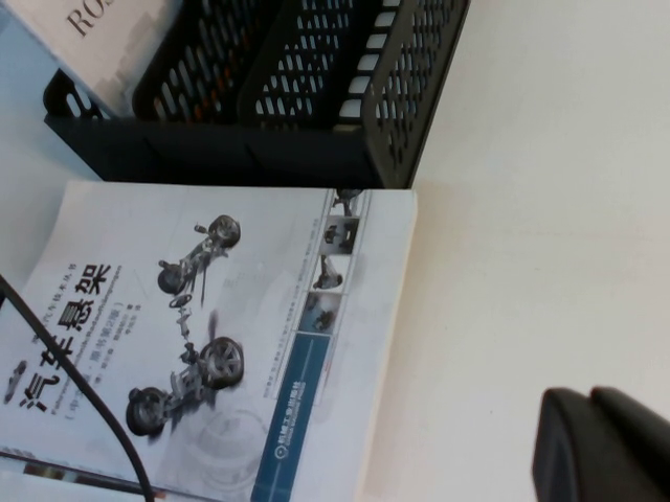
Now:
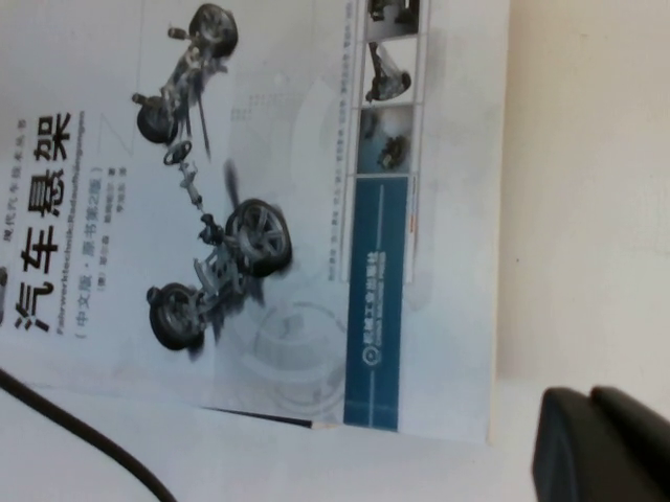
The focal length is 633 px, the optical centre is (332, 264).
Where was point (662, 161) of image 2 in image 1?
[584, 331]
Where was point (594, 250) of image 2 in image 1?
[537, 390]
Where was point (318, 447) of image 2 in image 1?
out of view
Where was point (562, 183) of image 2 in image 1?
[514, 340]
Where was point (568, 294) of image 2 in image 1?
[519, 421]
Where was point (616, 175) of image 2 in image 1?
[552, 337]
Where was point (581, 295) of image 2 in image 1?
[528, 423]
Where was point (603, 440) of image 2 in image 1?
on the gripper
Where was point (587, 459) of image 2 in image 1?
on the gripper
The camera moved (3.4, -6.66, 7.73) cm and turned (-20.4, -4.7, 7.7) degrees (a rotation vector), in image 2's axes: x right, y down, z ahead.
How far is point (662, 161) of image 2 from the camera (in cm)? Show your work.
Match in image 1: (584, 331)
Lens distortion: small
With the camera's turn undone = (584, 331) rotated by (20.4, 4.7, -7.7) degrees = (649, 59)
Shift in y = 59 - 161 = -102 px
Pixels from centre = 59 - 264 = -205 px
Depth = (focal length × move down - pixels from centre × move ahead) / shift = (633 × (-6.66) - (-205) × 7.73) / (-102) = (-4215.78 - (-1584.65)) / (-102) = -2631.13 / (-102) = 25.8 cm
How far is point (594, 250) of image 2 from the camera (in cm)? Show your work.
Match in image 1: (537, 390)
Lens distortion: small
With the camera's turn undone = (537, 390) rotated by (20.4, 4.7, -7.7) degrees = (597, 130)
Shift in y = 130 - 250 = -120 px
Pixels from centre = 130 - 264 = -134 px
Depth = (focal length × move down - pixels from centre × move ahead) / shift = (633 × (-6.66) - (-134) × 7.73) / (-120) = (-4215.78 - (-1035.82)) / (-120) = -3179.96 / (-120) = 26.5 cm
